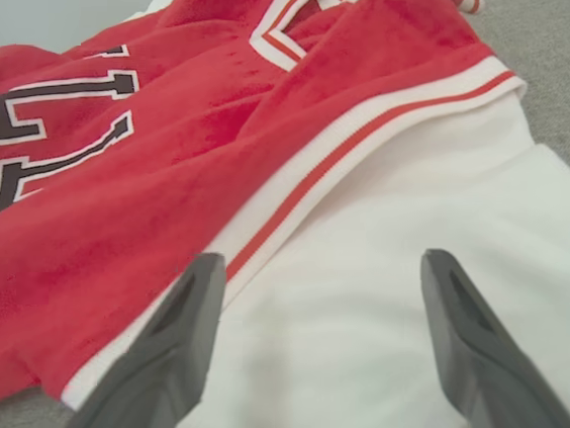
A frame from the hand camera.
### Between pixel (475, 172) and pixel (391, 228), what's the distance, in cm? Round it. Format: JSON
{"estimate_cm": 3}

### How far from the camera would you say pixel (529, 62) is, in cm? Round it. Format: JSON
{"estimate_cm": 19}

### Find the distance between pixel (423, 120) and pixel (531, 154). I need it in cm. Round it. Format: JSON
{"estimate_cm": 4}

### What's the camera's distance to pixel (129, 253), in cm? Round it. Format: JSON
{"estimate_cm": 17}

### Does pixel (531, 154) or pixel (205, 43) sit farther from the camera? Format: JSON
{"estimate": "pixel (205, 43)"}

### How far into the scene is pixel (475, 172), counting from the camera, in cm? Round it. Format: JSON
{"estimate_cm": 15}

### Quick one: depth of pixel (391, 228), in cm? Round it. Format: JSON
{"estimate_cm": 15}

